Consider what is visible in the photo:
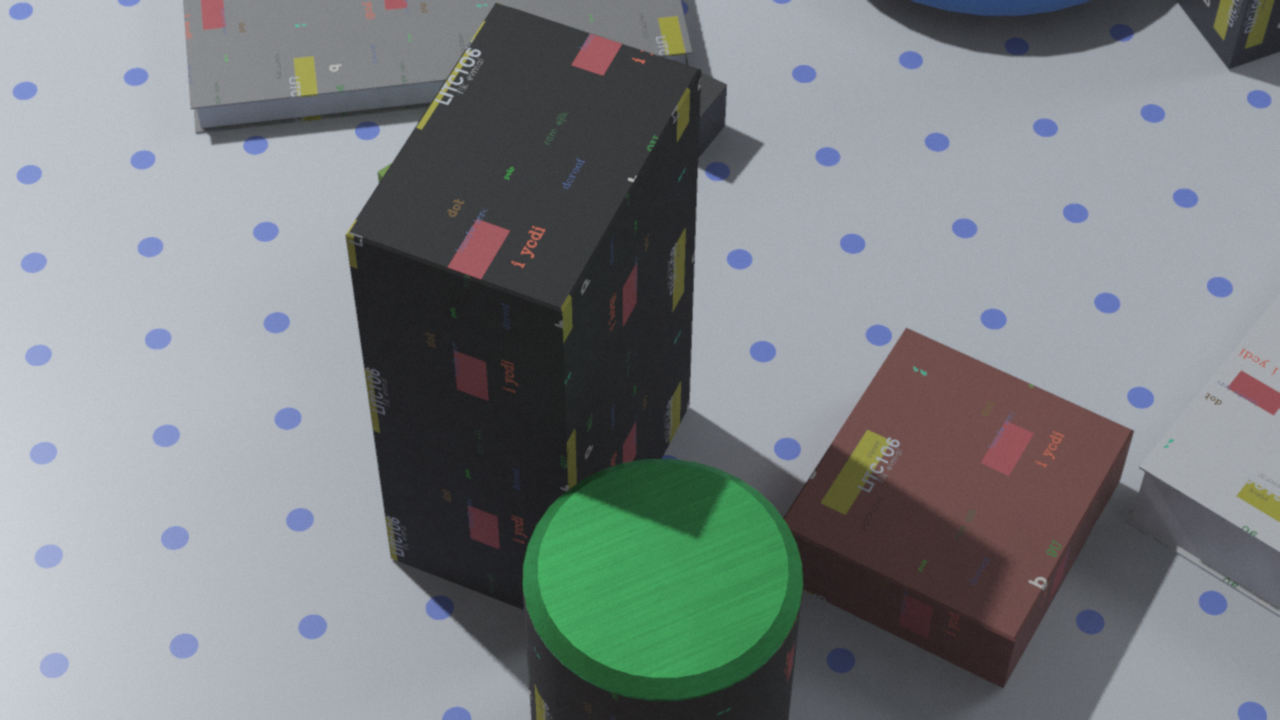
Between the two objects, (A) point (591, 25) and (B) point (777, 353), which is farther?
(A) point (591, 25)

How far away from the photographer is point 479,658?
0.791 metres

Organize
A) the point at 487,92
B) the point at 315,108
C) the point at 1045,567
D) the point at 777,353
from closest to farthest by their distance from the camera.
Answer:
the point at 487,92 < the point at 1045,567 < the point at 777,353 < the point at 315,108

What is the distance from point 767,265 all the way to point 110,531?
23.6cm

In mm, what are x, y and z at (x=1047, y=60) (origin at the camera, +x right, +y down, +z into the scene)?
(147, -108, 935)

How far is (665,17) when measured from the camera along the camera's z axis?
3.045 feet

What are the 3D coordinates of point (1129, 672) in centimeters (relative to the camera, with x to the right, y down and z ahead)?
(14.9, 9.5, 78.9)

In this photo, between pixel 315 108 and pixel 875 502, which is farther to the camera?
pixel 315 108

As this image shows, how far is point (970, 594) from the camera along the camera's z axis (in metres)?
0.770

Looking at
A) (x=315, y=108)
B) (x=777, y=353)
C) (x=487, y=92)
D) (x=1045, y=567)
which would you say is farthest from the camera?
(x=315, y=108)

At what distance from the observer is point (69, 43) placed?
93.8cm

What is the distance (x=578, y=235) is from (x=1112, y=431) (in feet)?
0.699

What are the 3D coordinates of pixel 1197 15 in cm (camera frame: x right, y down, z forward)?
(20.2, -12.5, 94.0)

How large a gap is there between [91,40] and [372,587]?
10.10 inches

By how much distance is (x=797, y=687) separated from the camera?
786mm

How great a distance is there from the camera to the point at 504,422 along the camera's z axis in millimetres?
718

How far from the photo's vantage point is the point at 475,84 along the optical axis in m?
0.709

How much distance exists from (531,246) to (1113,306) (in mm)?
270

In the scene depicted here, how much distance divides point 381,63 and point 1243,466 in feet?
1.085

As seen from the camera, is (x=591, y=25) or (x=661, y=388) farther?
(x=591, y=25)

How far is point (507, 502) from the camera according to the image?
29.62 inches

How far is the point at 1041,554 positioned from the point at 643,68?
0.638ft

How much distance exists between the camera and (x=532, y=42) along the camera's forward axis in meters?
0.718
